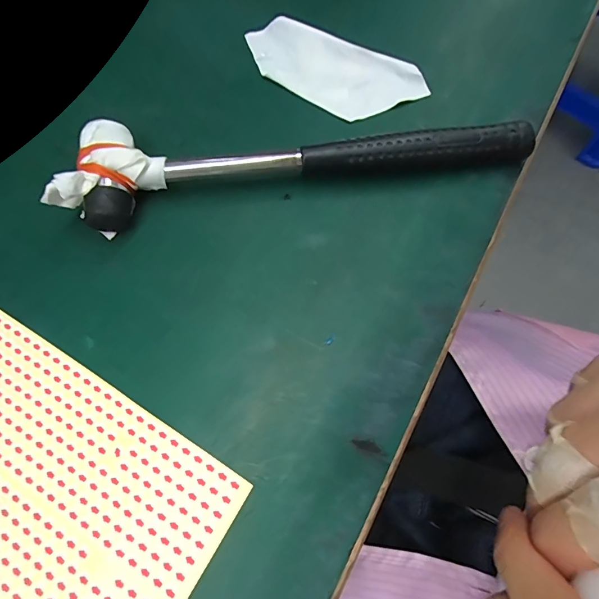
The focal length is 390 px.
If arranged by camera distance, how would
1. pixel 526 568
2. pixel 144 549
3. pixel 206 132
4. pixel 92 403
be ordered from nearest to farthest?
1. pixel 526 568
2. pixel 144 549
3. pixel 92 403
4. pixel 206 132

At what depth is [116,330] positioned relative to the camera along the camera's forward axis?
0.205 metres

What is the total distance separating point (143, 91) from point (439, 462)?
33.0cm

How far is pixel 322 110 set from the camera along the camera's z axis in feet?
0.813

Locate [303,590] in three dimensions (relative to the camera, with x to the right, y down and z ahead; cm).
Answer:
(0.2, 12.5, 16.7)

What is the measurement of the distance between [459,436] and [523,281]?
0.919 m

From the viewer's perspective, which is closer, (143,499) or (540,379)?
(143,499)

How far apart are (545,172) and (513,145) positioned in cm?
104.2

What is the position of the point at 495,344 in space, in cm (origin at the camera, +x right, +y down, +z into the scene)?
(16.2, 3.7, 32.1)

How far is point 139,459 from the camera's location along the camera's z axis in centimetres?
18.5

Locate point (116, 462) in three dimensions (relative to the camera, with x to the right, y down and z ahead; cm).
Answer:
(-8.7, 7.8, 18.5)

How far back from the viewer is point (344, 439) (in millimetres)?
185

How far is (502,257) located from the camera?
1.059 metres

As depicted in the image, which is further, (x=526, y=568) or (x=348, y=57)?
(x=348, y=57)

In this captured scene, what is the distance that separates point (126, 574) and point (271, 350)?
11.6 centimetres

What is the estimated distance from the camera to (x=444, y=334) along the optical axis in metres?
0.199

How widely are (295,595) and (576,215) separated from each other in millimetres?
1192

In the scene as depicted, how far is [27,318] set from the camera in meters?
0.210

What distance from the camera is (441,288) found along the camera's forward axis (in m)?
0.208

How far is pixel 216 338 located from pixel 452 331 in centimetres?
12.2

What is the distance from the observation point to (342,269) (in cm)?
21.4

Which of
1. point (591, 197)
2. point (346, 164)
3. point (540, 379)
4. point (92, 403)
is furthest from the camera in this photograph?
point (591, 197)

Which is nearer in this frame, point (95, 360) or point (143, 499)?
point (143, 499)
